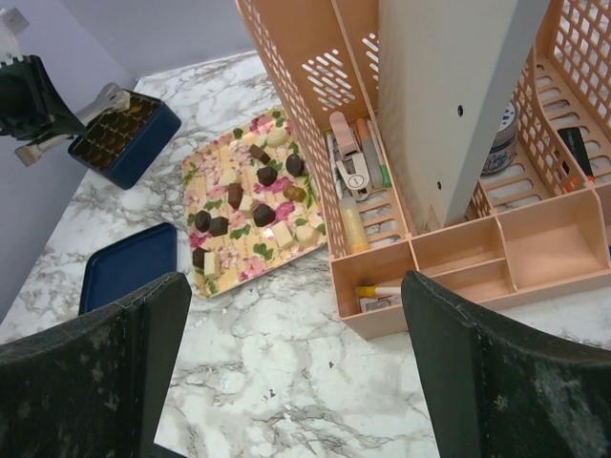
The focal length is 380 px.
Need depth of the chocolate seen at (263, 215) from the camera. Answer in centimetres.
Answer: ~53.7 cm
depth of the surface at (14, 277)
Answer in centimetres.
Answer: ~73.9 cm
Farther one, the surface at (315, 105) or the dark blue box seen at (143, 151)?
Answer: the dark blue box seen at (143, 151)
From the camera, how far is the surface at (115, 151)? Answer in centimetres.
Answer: ~72.7 cm
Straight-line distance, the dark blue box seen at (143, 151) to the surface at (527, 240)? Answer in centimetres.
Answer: ~65.7 cm
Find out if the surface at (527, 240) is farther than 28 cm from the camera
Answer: yes
